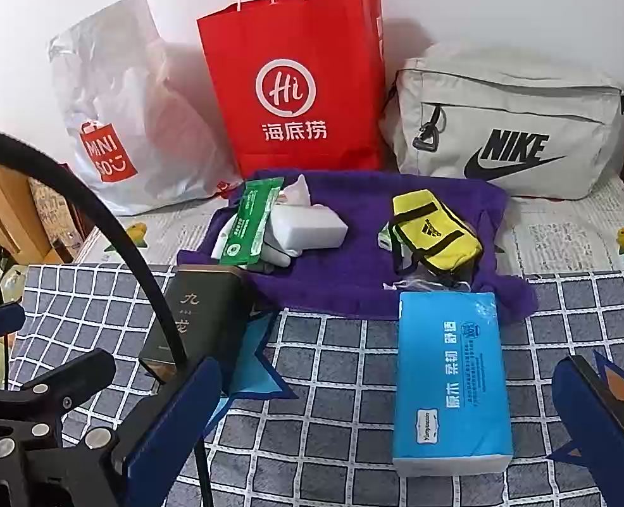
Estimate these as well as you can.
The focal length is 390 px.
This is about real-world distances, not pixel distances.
Distance (pixel 428,338, pixel 450,230): 15 centimeters.
pixel 270,360 distance to camera: 38 centimeters.
pixel 353,279 z distance from camera: 43 centimeters.
d(pixel 353,279, pixel 270,360): 13 centimeters.
